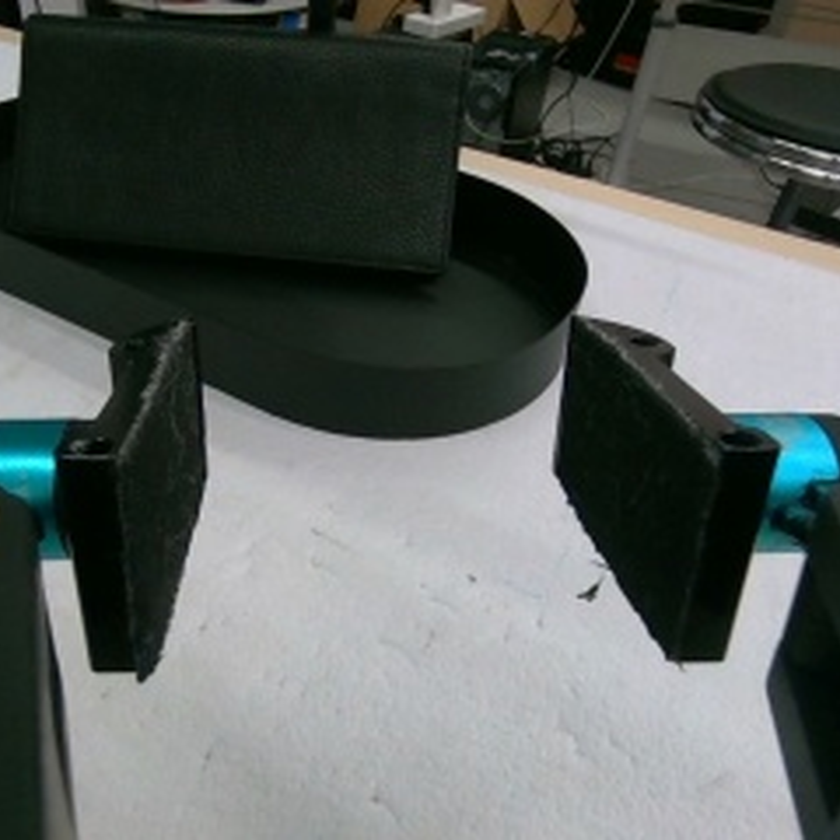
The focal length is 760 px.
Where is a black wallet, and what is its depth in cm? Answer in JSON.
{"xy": [222, 138], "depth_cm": 31.0}
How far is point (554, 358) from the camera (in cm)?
26.1
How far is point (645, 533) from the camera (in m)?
0.088
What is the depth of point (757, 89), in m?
0.927
